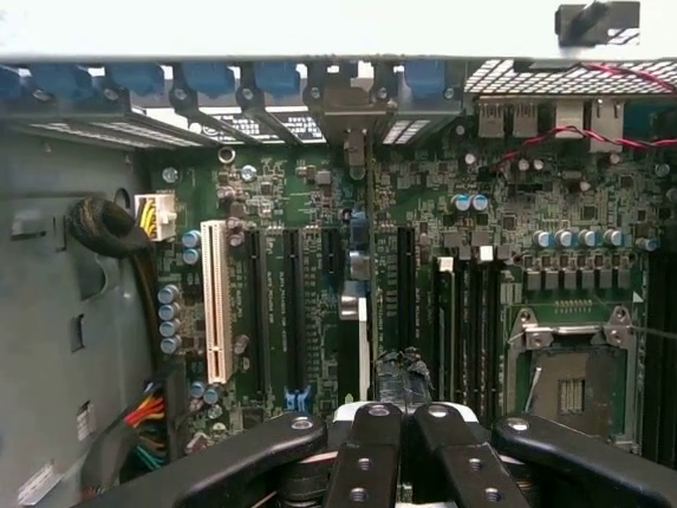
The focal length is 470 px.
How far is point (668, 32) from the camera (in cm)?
10.4
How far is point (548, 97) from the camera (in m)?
0.218
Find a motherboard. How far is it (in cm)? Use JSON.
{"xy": [442, 259], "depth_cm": 23.9}
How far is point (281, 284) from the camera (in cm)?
25.5
